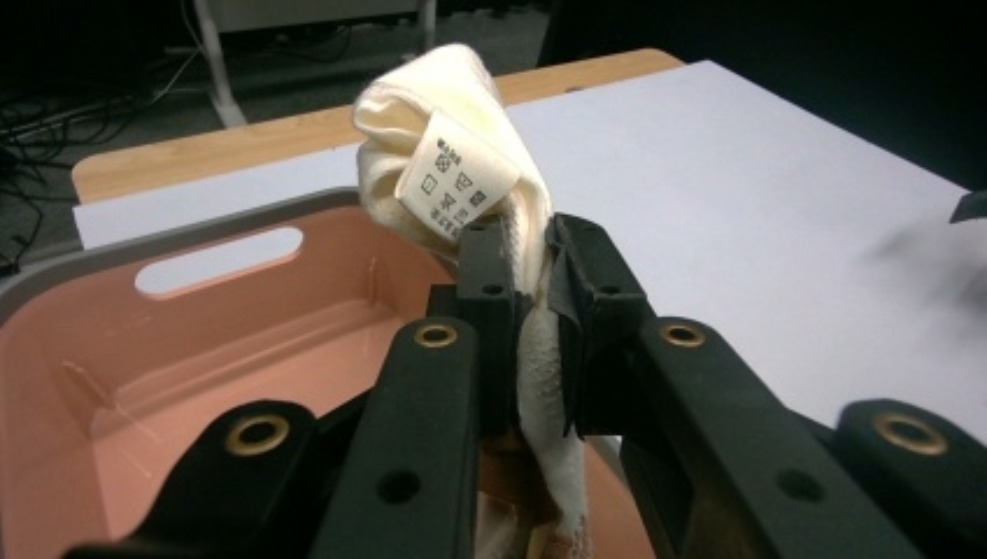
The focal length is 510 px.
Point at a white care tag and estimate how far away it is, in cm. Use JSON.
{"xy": [462, 178], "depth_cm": 10.2}
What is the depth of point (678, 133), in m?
0.587
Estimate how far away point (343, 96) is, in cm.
191.9
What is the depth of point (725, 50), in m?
1.159
